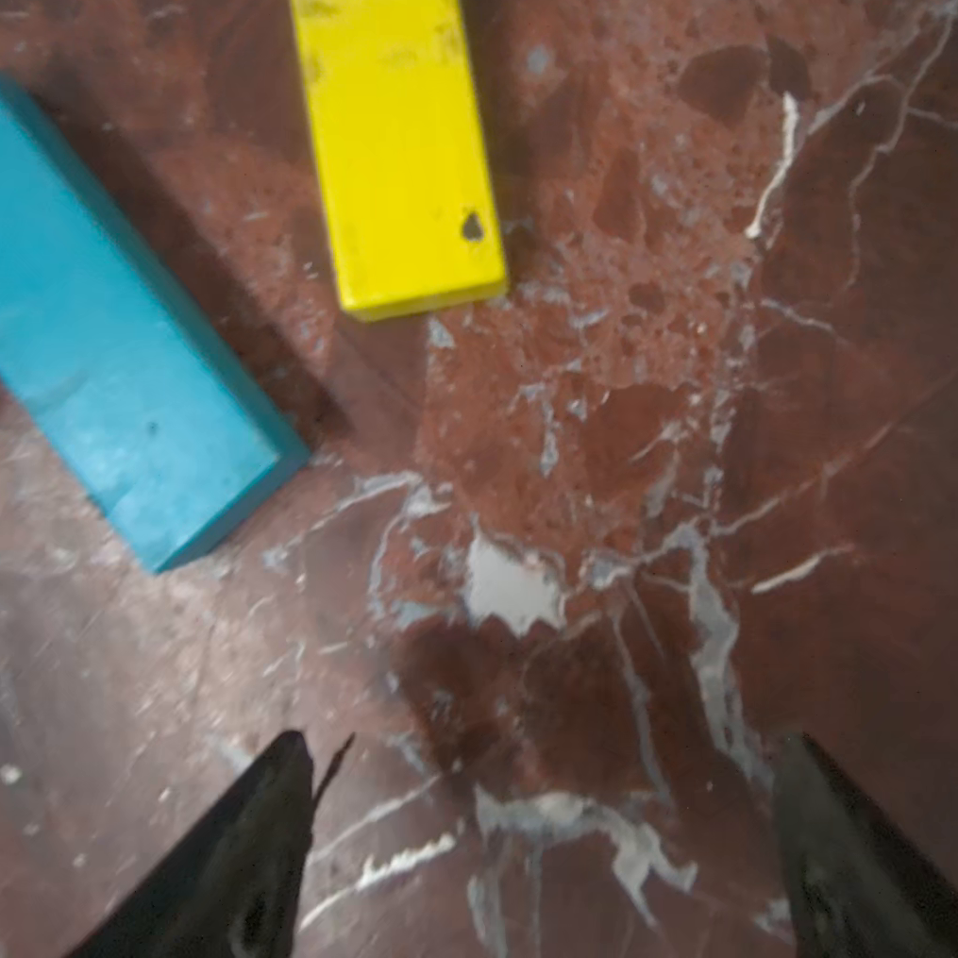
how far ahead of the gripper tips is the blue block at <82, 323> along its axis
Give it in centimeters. 4.0 cm.
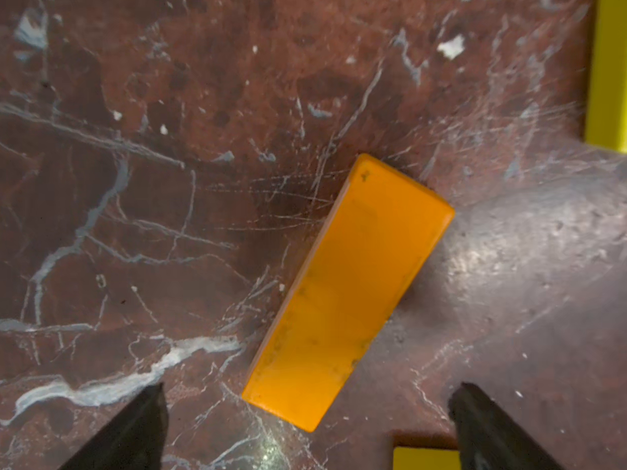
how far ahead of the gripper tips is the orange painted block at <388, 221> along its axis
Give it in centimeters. 2.0 cm.
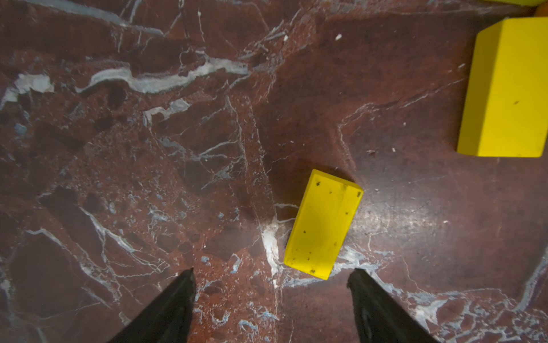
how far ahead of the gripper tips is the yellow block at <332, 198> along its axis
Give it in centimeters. 3.2 cm.
